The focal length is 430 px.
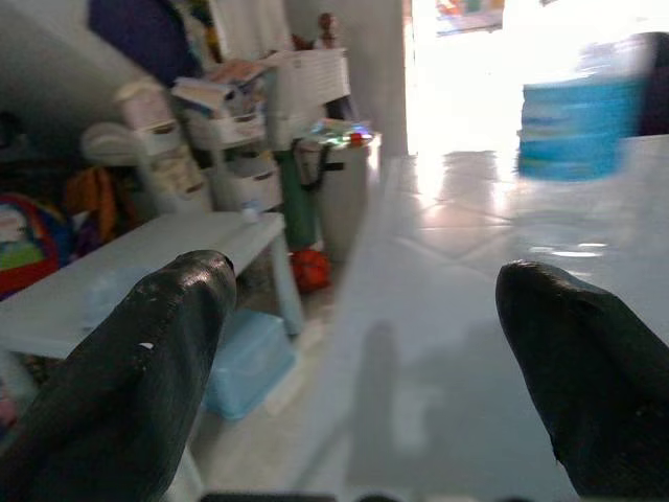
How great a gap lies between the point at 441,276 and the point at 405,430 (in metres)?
0.153

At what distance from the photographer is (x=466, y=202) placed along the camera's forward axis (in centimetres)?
48.1

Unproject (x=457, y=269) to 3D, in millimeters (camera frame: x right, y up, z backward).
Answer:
(98, -16, -348)

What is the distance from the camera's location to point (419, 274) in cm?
34.9

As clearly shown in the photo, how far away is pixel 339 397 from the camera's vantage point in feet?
0.791

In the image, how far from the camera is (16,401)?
95.8 cm

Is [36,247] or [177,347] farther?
[36,247]

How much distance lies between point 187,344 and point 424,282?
0.281 meters

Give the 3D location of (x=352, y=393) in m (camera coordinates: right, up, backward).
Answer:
(0.009, -0.082, -0.242)

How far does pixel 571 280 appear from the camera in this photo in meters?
0.081

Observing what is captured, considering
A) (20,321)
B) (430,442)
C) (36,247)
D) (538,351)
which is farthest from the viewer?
(36,247)

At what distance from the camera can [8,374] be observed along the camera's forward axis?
0.930m

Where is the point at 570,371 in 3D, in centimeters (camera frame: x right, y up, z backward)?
(4.0, -2.1, -7.2)

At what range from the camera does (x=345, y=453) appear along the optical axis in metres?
0.209

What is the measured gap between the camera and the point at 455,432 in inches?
8.22

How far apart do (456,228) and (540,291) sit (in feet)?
1.125

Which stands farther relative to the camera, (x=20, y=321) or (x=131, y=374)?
(x=20, y=321)

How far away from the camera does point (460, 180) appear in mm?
558

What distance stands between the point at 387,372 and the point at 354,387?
22mm

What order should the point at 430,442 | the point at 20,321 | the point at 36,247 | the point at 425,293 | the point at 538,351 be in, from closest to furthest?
the point at 538,351 < the point at 430,442 < the point at 425,293 < the point at 20,321 < the point at 36,247

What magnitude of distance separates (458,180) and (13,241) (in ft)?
3.736

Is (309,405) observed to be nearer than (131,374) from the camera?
No
